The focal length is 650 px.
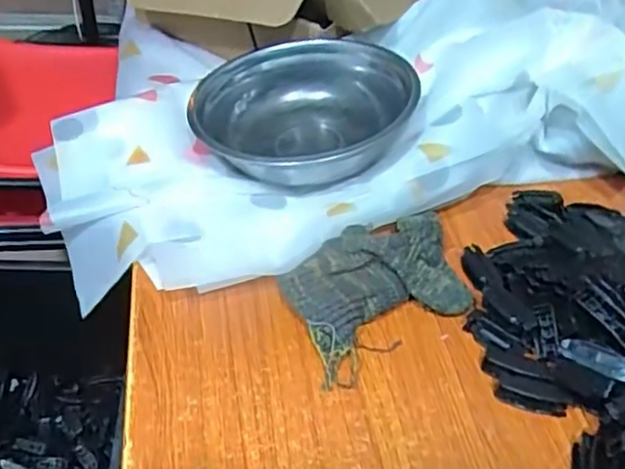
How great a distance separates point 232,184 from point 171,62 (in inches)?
9.14

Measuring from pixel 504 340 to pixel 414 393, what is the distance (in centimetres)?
8.3

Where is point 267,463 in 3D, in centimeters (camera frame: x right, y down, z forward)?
(-2.8, 14.1, 39.8)

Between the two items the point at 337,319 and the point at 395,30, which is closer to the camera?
the point at 337,319

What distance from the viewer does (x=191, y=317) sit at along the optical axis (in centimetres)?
47.4

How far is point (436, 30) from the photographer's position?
638 mm

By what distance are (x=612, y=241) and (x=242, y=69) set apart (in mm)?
364

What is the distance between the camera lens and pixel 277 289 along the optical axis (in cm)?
48.6

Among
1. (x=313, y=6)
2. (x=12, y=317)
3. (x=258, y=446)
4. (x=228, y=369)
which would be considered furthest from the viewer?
(x=12, y=317)

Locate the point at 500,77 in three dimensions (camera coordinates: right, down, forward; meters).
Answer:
(0.175, -0.147, 0.606)

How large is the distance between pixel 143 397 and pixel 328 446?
12.5cm

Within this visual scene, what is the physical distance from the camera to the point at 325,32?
65.2 cm

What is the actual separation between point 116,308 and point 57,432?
21.0 cm

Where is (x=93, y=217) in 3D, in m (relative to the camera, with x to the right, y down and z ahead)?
(-0.181, -0.014, 0.529)

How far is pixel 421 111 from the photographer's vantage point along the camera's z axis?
0.58 meters

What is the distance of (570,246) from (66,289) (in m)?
0.65

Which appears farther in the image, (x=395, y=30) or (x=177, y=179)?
(x=395, y=30)

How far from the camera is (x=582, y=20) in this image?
2.012 feet

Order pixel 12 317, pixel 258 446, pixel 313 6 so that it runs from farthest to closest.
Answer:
1. pixel 12 317
2. pixel 313 6
3. pixel 258 446

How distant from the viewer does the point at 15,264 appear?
86.2cm

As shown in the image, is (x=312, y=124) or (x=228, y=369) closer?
(x=228, y=369)

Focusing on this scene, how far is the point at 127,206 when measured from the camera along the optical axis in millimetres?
531

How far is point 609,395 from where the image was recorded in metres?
0.41
